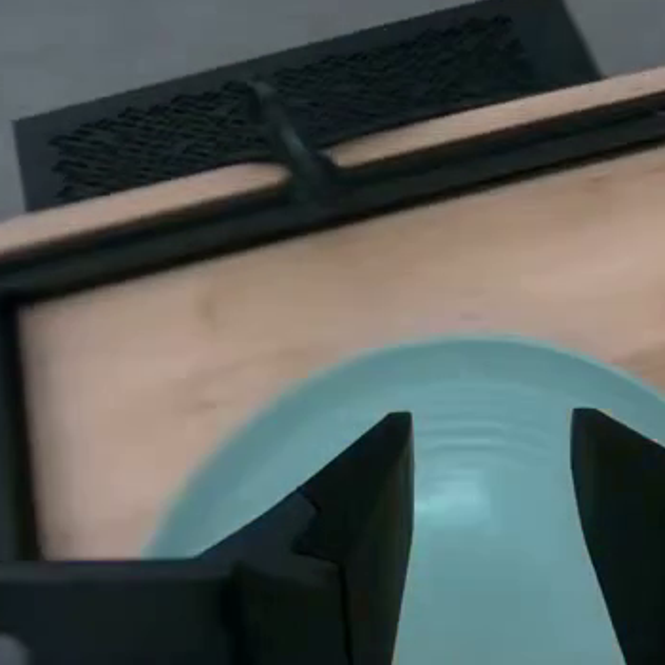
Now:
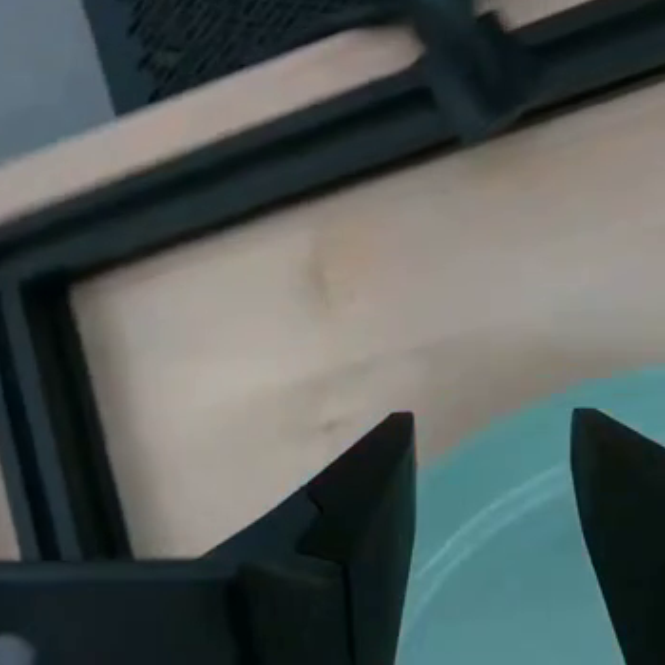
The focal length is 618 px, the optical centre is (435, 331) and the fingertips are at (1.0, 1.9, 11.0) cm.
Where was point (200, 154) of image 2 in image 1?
[131, 224]
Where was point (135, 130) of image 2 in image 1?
[77, 211]
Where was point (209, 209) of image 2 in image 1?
[133, 259]
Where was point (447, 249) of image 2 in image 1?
[296, 294]
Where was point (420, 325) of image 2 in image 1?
[277, 340]
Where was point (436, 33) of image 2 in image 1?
[296, 167]
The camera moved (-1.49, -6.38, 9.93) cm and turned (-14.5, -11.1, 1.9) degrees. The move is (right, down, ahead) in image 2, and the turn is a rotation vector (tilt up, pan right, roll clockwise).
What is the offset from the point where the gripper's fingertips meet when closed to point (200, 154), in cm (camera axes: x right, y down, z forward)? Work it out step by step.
Same point in image 1: (131, 224)
Lens distortion: small
Without the rotation = (131, 224) rotated by (14.5, 11.1, -1.9) degrees = (246, 75)
Shift in y = 75 - 154 = -79 px
Pixels from centre = 75 - 331 = -256 px
Depth = (focal length * move down - pixels from centre * move ahead) / shift = (618 * (-6.38) - (-256) * 9.93) / (-79) = (-3942.84 - (-2542.08)) / (-79) = -1400.76 / (-79) = 17.7 cm
Right of the camera = (x - centre x) * depth / focal length = (200 - 435) * 17.7 / 618 = -6.7 cm
Down from the camera = (y - centre y) * depth / focal length = (154 - 331) * 17.7 / 618 = -5.1 cm
Offset = (right, down, depth) - fingertips = (-6.7, -5.1, 17.7) - (1.0, 1.9, 11.0) = (-7.7, -7.0, 6.7) cm
Would closing now pinch that exact spot? no
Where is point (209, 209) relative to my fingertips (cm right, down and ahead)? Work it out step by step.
Same point in image 1: (133, 259)
Lens distortion: small
Without the rotation = (133, 259) rotated by (14.5, 11.1, -1.9) degrees = (253, 112)
Shift in y = 112 - 209 = -97 px
Pixels from centre = 112 - 331 = -219 px
Depth = (focal length * move down - pixels from centre * move ahead) / shift = (618 * (-6.38) - (-219) * 9.93) / (-97) = (-3942.84 - (-2174.67)) / (-97) = -1768.17 / (-97) = 18.2 cm
Right of the camera = (x - centre x) * depth / focal length = (209 - 435) * 18.2 / 618 = -6.7 cm
Down from the camera = (y - centre y) * depth / focal length = (209 - 331) * 18.2 / 618 = -3.6 cm
Offset = (right, down, depth) - fingertips = (-6.7, -3.6, 18.2) - (1.0, 1.9, 11.0) = (-7.7, -5.5, 7.2) cm
Would closing now pinch that exact spot? no
